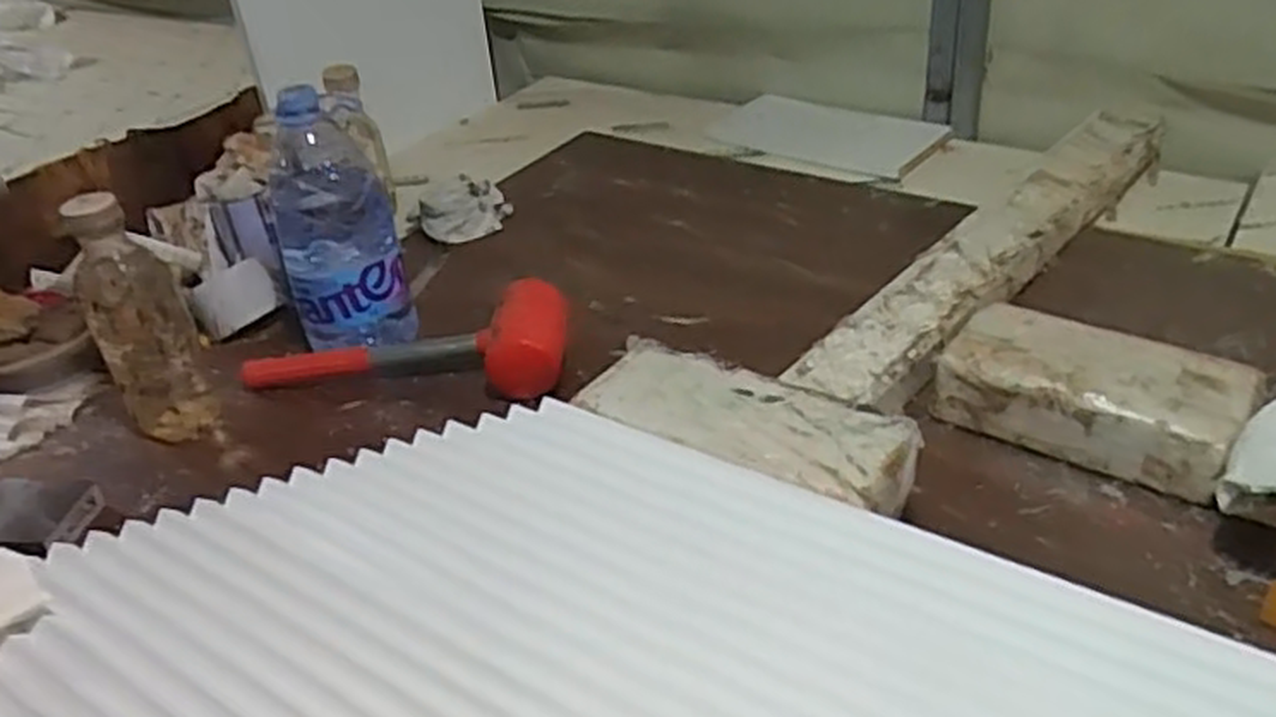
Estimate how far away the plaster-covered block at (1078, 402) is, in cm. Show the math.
Edges: (942, 350), (1235, 440)
Actual size ≈ 22.4 cm
Apparent size = √((1235 − 942)² + (440 − 350)²) = 307 px
Focal length ≈ 980 px
Depth = focal length × actual size ÷ apparent size = 980 × 22.4 ÷ 307 = 71.5 cm
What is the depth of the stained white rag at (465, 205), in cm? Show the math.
Edges: (417, 209), (513, 209)
Actual size ≈ 10.7 cm
Apparent size = 513 − 417 = 96 px
Depth = focal length × actual size ÷ apparent size = 980 × 10.7 ÷ 96 = 109.2 cm
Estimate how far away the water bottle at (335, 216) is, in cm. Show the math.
Edges: (304, 84), (361, 345)
Actual size ≈ 23.2 cm
Apparent size = √((361 − 304)² + (345 − 84)²) = 267 px
Depth = focal length × actual size ÷ apparent size = 980 × 23.2 ÷ 267 = 85.2 cm
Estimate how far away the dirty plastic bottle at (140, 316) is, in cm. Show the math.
Edges: (87, 193), (189, 441)
Actual size ≈ 21.3 cm
Apparent size = √((189 − 87)² + (441 − 193)²) = 268 px
Depth = focal length × actual size ÷ apparent size = 980 × 21.3 ÷ 268 = 77.9 cm
